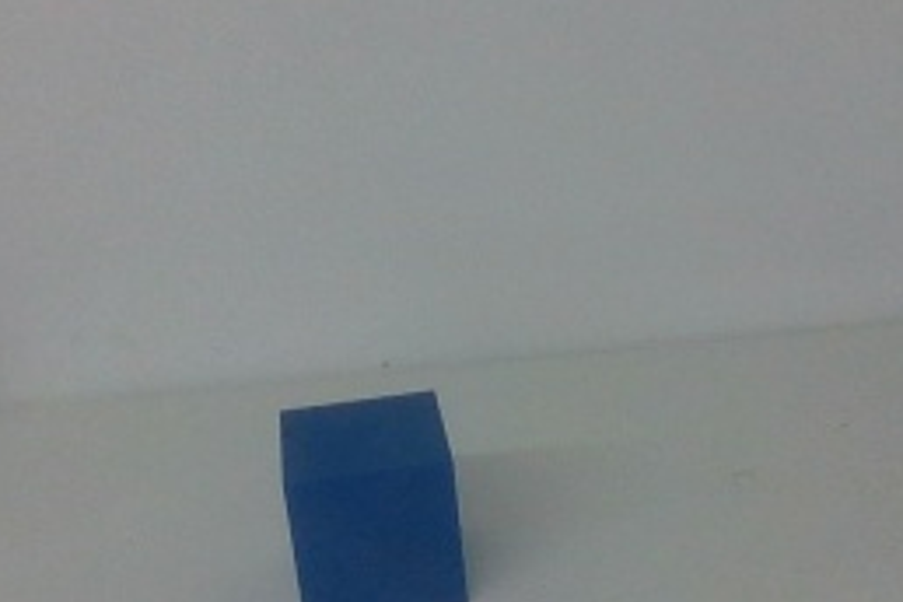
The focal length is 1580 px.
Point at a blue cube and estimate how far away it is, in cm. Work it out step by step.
Position in the image: (369, 446)
Edges: (291, 519), (458, 496)
Apparent size = sqrt((458 - 291)^2 + (519 - 496)^2) = 169 px
Actual size ≈ 5.0 cm
Distance = focal length * actual size / apparent size = 1580 * 5.0 / 169 = 46.7 cm
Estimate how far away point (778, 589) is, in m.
0.49
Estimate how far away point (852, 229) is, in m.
0.64
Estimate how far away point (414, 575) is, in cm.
48.9
